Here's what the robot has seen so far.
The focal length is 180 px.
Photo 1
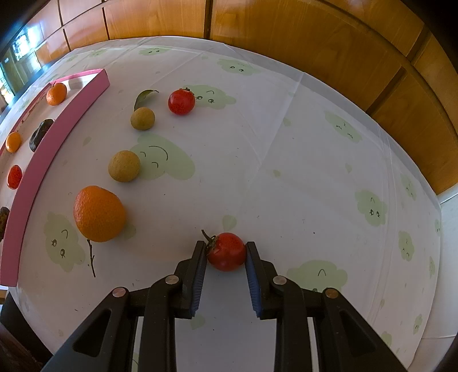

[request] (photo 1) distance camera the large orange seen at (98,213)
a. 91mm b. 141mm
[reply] a. 91mm
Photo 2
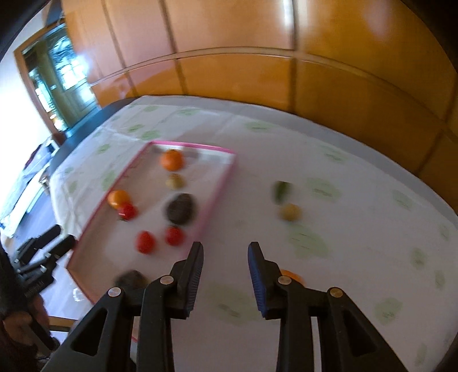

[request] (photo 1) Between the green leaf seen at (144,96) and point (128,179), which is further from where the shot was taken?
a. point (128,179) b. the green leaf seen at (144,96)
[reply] b. the green leaf seen at (144,96)
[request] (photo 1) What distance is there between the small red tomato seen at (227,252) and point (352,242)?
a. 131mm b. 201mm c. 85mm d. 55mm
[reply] a. 131mm
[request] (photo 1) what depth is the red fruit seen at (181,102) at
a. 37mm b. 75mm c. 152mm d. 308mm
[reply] c. 152mm
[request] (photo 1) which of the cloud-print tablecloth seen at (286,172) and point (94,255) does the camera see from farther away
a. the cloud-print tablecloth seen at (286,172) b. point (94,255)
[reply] a. the cloud-print tablecloth seen at (286,172)
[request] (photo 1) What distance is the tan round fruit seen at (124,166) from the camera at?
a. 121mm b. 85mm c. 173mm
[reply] a. 121mm
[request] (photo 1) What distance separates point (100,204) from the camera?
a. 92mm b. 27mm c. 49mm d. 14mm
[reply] a. 92mm
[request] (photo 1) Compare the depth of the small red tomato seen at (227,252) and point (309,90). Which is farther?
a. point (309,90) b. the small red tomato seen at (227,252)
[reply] a. point (309,90)
